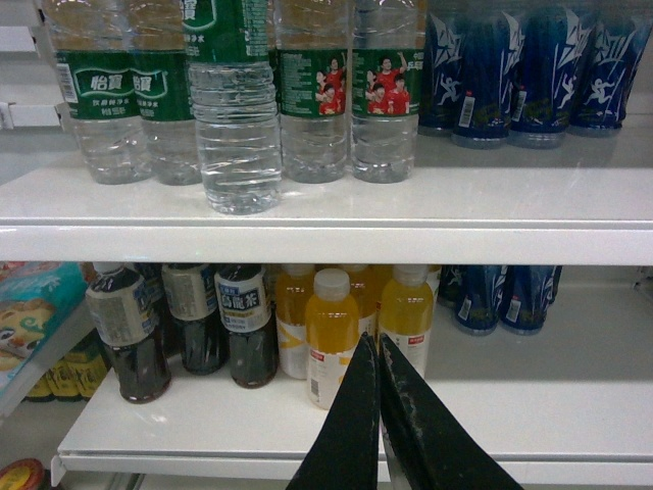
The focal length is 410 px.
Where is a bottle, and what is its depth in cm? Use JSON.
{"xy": [96, 82], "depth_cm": 34.7}
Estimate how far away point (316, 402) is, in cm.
51.8
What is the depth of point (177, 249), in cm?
32.3
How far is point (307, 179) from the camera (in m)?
0.39
